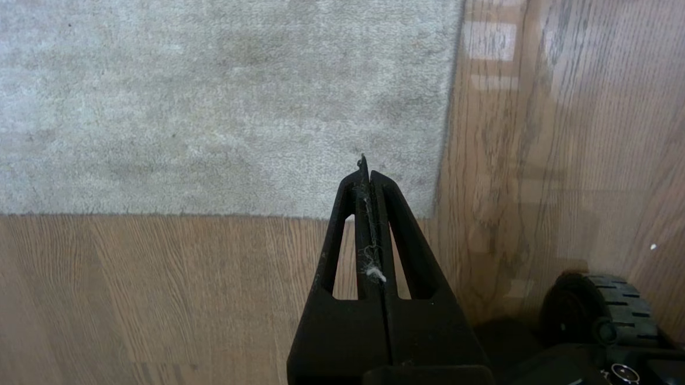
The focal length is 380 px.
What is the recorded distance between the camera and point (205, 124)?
46.3 centimetres

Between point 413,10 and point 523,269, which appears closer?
point 413,10

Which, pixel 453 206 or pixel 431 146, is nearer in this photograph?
pixel 431 146

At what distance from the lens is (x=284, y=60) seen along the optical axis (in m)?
0.434

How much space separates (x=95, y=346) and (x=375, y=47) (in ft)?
2.185

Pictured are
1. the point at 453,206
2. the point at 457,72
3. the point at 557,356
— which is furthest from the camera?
the point at 453,206

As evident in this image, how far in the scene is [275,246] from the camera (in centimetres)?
53.3

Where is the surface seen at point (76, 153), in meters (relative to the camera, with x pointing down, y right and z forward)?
(-0.051, -0.350, 0.486)

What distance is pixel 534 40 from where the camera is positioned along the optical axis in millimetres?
433

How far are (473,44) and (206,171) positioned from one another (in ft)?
1.174

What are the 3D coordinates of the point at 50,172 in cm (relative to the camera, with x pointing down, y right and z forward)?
(-2.8, -39.8, 50.0)

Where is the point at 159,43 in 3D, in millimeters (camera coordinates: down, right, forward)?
(-171, -210, 430)

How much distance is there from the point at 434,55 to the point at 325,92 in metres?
0.129

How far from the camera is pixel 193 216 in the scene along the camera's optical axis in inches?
20.35

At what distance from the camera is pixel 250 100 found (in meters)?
0.451

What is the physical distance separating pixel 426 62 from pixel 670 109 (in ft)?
0.989

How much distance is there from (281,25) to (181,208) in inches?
10.68

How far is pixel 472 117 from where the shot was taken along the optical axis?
0.466m

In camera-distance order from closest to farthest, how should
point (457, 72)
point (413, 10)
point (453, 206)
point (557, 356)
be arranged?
point (557, 356), point (413, 10), point (457, 72), point (453, 206)

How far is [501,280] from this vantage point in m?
0.549

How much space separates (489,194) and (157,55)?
0.445 metres

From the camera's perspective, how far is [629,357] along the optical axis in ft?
1.210

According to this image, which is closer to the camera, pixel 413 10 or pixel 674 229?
pixel 413 10
